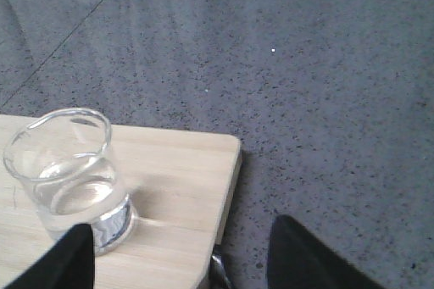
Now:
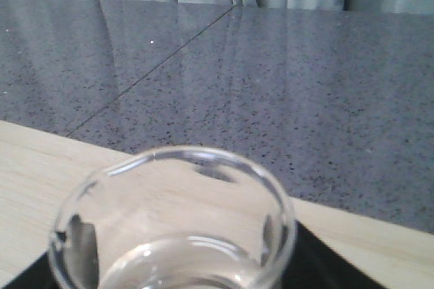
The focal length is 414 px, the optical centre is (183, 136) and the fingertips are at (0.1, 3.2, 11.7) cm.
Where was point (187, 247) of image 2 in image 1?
[74, 160]
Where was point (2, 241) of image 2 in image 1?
out of view
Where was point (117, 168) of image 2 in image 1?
[33, 124]
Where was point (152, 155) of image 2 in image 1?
[51, 115]
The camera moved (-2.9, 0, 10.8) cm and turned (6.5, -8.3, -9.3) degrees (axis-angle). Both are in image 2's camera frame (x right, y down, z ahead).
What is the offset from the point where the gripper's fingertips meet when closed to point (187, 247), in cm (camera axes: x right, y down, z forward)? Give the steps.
Same point in image 1: (74, 160)
Lens distortion: small
Without the rotation = (74, 160) rotated by (-6.5, 8.3, 9.3) degrees = (129, 193)
Shift in x = 129 − 187 = -58 px
Pixels from centre = 129 − 183 = -54 px
Depth = (focal length × move right − pixels from centre × move ahead) ÷ shift = (414 × (-2.9) − (-54) × 10.8) ÷ (-58) = (-1200.6 − (-583.2)) ÷ (-58) = -617.4 ÷ (-58) = 10.6 cm
Right of the camera = (x − centre x) × depth ÷ focal length = (187 − 183) × 10.6 ÷ 414 = 0.1 cm
Down from the camera = (y − centre y) × depth ÷ focal length = (247 − 136) × 10.6 ÷ 414 = 2.8 cm
Offset = (right, down, depth) − fingertips = (0.1, 2.8, 10.6) − (0.1, 3.2, 11.7) = (0.0, -0.4, -1.1) cm
Between the fingers? yes
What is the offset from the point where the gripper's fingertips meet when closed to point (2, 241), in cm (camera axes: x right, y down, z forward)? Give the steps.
Same point in image 1: out of view, so can't triangulate
Estimated depth ≈ 16.1 cm
Right of the camera = (x − centre x) × depth ÷ focal length = (2 − 183) × 16.1 ÷ 414 = -7.0 cm
Down from the camera = (y − centre y) × depth ÷ focal length = (241 − 136) × 16.1 ÷ 414 = 4.1 cm
Offset = (right, down, depth) − fingertips = (-7.0, 4.1, 16.1) − (0.1, 3.2, 11.7) = (-7.1, 0.9, 4.4) cm
Between the fingers? no
